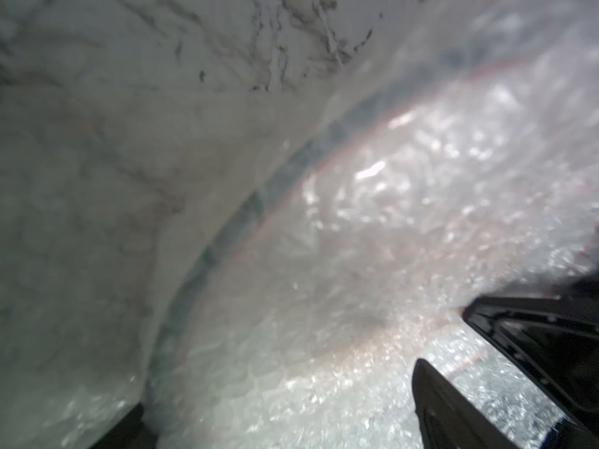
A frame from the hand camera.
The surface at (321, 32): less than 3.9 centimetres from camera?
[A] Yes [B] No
[B]
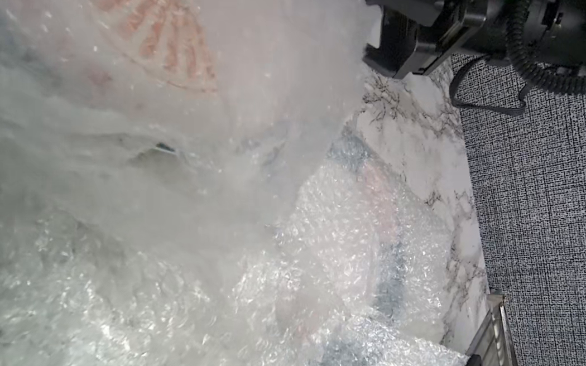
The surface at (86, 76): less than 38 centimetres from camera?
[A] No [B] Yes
[B]
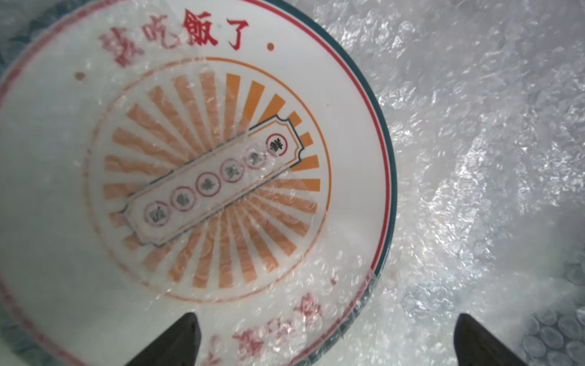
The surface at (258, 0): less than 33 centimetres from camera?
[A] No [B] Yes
[B]
